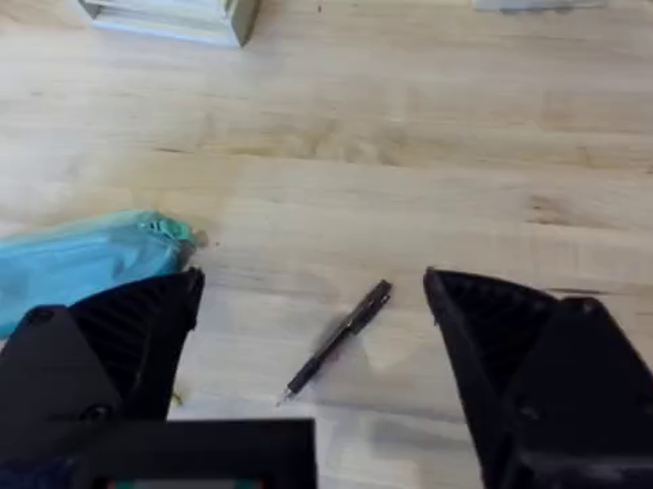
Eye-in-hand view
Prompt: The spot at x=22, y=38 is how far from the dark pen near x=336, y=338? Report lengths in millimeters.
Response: I'd say 502 mm.

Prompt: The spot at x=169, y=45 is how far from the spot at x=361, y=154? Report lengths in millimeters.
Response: I'd say 252 mm.

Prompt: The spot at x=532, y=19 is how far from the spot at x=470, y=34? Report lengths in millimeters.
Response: I'd say 63 mm.

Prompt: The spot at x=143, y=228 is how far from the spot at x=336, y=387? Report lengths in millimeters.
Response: I'd say 221 mm.

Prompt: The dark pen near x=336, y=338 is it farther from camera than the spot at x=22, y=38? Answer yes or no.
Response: no

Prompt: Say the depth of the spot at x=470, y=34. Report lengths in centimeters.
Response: The depth is 51.0 cm.

